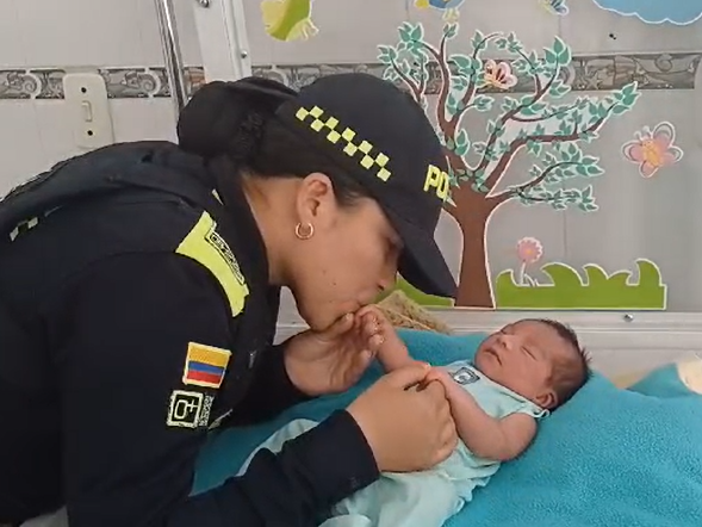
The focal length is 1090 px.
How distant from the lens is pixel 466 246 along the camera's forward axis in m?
1.68

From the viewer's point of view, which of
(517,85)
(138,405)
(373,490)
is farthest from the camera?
(517,85)

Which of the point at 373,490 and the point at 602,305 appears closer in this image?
the point at 373,490

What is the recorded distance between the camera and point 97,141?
70.5 inches

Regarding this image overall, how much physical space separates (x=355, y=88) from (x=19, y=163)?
971 mm

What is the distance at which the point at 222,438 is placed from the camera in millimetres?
1452

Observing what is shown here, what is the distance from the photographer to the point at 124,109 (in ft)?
5.77

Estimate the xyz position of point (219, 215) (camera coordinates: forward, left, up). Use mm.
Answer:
(1038, 125, 46)

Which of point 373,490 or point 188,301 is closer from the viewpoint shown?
point 188,301

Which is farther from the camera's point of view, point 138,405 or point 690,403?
point 690,403

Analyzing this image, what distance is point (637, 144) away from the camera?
5.15ft

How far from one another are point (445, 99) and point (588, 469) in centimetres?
59

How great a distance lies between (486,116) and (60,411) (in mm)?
802

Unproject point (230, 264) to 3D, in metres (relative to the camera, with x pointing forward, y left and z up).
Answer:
(1.02, 0.11, 0.00)

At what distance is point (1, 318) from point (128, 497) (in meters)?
0.21

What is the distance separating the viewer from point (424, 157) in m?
1.07

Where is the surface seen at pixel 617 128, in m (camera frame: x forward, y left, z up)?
(1.56, -0.38, 0.19)

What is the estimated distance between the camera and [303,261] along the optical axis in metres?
1.09

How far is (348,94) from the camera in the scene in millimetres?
1067

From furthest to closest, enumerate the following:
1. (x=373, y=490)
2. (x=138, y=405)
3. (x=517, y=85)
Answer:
(x=517, y=85)
(x=373, y=490)
(x=138, y=405)

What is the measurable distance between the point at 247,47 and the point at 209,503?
2.54 feet

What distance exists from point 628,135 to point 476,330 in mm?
377

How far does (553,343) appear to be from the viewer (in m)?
1.46
